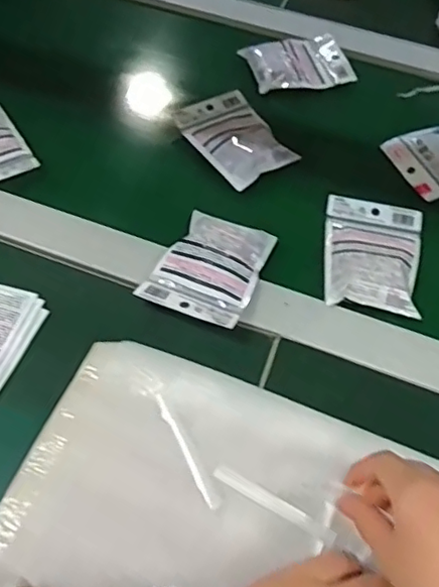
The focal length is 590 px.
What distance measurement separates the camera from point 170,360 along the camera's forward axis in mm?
509

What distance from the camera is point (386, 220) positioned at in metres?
0.629

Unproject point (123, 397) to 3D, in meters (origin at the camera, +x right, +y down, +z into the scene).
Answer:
(-0.079, 0.082, 0.495)

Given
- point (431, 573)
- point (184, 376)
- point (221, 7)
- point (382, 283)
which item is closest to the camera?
point (431, 573)

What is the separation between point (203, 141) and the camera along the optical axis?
0.665 m

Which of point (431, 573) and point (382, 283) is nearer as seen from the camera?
point (431, 573)

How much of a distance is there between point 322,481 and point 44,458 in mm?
216

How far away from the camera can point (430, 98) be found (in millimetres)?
784

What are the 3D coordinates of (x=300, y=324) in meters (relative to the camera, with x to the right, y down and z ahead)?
(0.076, 0.026, 0.567)

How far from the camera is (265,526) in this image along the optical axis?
44.8 cm

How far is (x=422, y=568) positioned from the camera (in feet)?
1.159

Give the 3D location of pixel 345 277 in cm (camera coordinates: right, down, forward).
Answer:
(12.1, -1.8, 57.2)

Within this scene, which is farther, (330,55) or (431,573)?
(330,55)

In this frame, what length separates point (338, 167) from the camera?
810 mm

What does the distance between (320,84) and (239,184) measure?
219mm

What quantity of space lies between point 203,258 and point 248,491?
0.209 meters

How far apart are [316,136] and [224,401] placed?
1.416 feet

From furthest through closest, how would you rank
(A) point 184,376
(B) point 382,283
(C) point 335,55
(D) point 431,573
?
(C) point 335,55, (B) point 382,283, (A) point 184,376, (D) point 431,573

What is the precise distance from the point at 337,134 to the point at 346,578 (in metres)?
0.557

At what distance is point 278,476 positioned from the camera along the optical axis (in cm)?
48.4

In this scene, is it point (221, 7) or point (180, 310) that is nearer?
point (180, 310)

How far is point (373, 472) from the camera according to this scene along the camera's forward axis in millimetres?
417

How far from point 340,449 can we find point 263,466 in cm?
6.3
